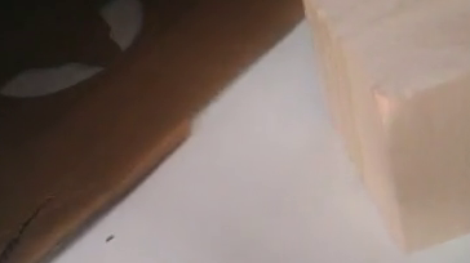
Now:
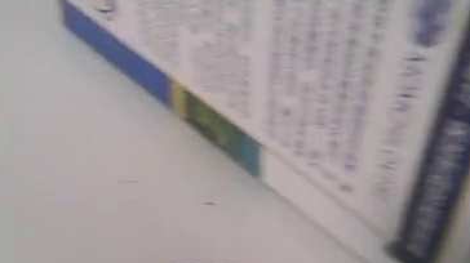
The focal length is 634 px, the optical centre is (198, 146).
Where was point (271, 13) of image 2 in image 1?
out of view
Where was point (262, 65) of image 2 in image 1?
out of view
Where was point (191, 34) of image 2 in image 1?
out of view
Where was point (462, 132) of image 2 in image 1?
out of view
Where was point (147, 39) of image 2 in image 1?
out of view
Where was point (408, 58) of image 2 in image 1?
out of view
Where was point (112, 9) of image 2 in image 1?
out of view
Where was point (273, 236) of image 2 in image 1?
out of view
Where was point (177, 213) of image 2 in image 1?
out of view
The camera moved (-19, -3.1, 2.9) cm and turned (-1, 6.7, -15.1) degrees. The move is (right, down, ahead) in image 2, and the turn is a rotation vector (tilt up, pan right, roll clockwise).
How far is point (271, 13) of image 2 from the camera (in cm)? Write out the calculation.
In image 1: out of view, so can't triangulate
Estimated depth ≈ 16.4 cm
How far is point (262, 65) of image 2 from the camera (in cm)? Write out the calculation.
In image 1: out of view, so can't triangulate
Estimated depth ≈ 17.9 cm
